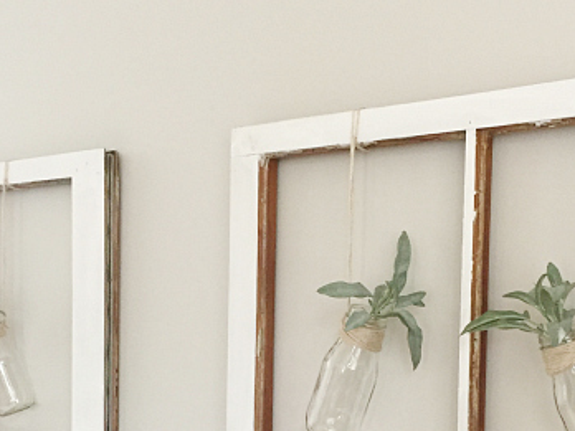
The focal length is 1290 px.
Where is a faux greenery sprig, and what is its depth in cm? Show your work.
Position in the image: (385, 299)
Opposite edges: (329, 283), (422, 334)
Size in the image = √((422 − 329)² + (334 − 283)²) = 106 px
Actual size ≈ 10.6 cm
Distance from the camera = focal length × actual size ÷ size in the image = 1290 × 10.6 ÷ 106 = 129.0 cm
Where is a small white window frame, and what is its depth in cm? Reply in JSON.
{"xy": [83, 321], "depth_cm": 159.6}
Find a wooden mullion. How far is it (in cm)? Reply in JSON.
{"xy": [479, 336], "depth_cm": 125.8}
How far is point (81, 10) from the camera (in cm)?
162.7
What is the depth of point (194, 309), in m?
1.506
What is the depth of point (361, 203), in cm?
135.3
